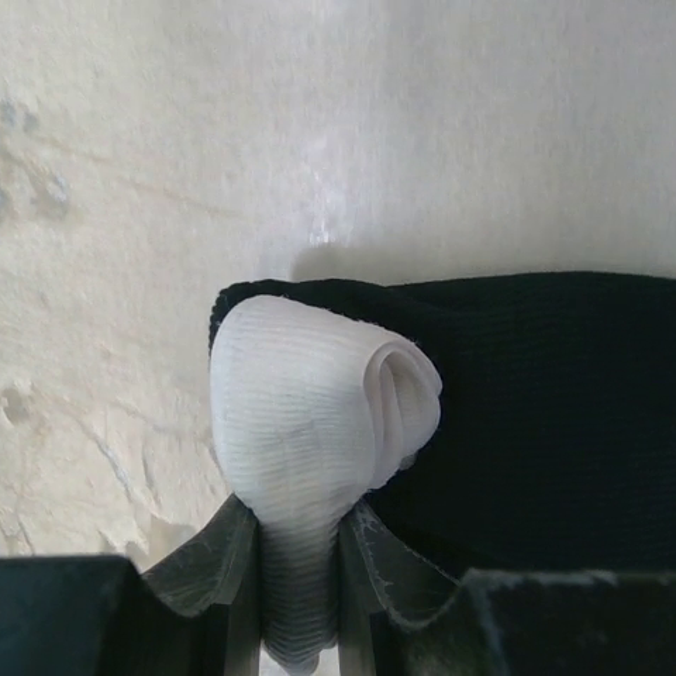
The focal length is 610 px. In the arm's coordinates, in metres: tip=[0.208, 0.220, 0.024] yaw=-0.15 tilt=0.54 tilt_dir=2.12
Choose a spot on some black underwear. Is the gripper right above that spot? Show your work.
Black underwear: pixel (661, 409)
Where the gripper would land: (329, 455)
Error right in the image ≈ 0.074 m
Error up in the image ≈ 0.028 m
Image right, in the arm's axes = (cos(yaw), sin(yaw)) = (cos(-0.15), sin(-0.15)) = (0.989, -0.149)
Image up, in the arm's axes = (-sin(yaw), cos(yaw)) = (0.149, 0.989)
Move = error right × image right + error up × image up = 0.074 × (0.989, -0.149) + 0.028 × (0.149, 0.989) = (0.077, 0.017) m
Target = tip + move = (0.208, 0.220) + (0.077, 0.017) = (0.285, 0.237) m
Length of the move = √(0.077² + 0.017²) = 0.079 m
Lined up (within 0.02 m)? 0.079 ≥ 0.02, so no
